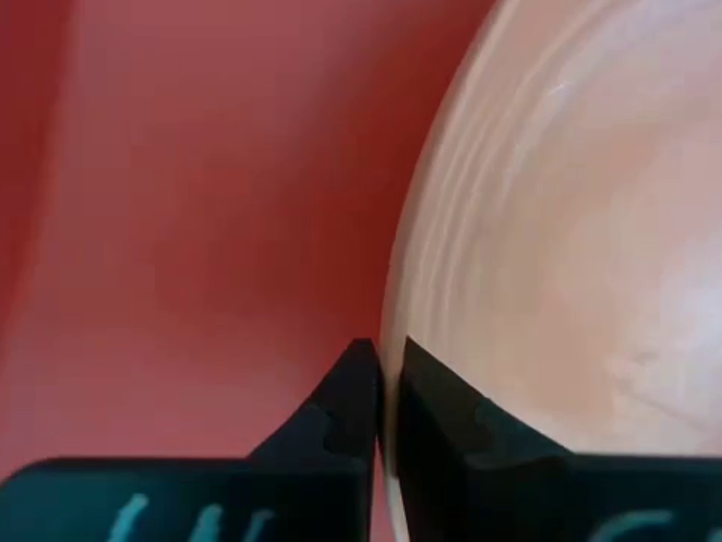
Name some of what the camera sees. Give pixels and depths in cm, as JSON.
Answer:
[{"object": "orange plate", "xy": [594, 226], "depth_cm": 12.3}]

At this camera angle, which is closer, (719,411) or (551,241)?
(551,241)

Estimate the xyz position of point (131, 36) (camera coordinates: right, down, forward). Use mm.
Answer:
(-51, -52, 104)

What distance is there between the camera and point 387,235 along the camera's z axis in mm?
132

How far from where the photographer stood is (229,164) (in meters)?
0.12

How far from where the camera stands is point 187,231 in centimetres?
11.6

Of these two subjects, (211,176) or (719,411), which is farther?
(719,411)

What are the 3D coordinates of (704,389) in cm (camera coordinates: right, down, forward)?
(9.6, 3.3, 14.2)

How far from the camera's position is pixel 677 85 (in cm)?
12.0

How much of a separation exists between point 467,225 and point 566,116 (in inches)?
1.34

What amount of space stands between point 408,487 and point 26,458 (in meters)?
0.10

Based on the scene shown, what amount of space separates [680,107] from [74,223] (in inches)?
5.75

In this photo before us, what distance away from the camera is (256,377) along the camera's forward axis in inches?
5.08

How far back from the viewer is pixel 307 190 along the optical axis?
12.4 centimetres

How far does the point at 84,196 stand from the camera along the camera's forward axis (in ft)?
0.35

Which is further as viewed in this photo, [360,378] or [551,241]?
[551,241]

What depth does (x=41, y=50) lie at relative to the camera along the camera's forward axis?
0.318 feet

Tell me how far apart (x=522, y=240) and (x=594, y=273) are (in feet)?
0.07
